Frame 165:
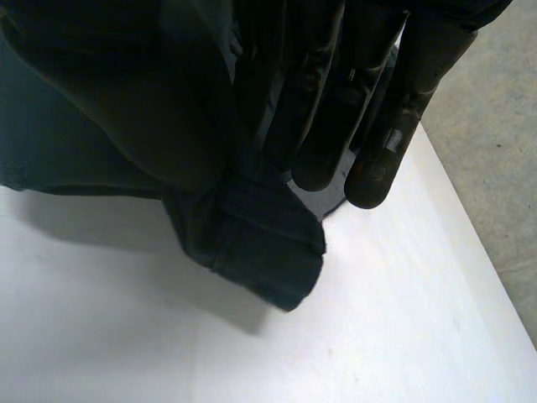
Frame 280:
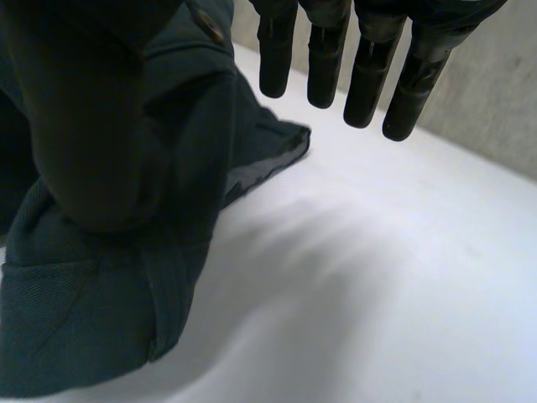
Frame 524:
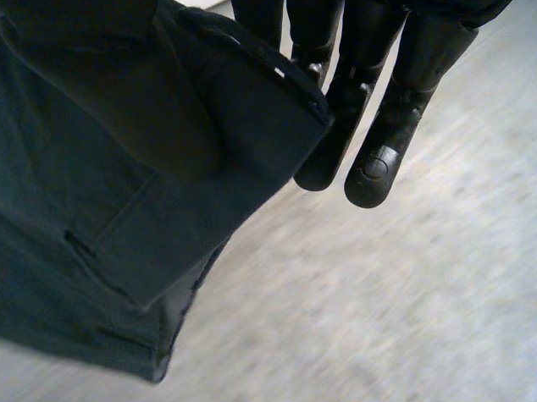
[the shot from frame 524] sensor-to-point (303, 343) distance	529 mm.
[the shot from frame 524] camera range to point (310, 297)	561 mm.
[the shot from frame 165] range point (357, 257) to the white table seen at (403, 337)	67 mm.
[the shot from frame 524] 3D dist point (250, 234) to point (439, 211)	359 mm.
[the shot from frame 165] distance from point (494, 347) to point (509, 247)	244 mm.
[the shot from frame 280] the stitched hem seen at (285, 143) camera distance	328 mm.
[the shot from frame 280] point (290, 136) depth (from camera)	338 mm.
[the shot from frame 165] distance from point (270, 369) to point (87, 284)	93 mm.
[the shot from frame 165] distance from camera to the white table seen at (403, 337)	247 mm.
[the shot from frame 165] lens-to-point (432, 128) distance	725 mm.
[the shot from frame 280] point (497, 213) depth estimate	374 mm.
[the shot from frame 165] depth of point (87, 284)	129 mm.
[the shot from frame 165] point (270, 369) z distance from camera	161 mm.
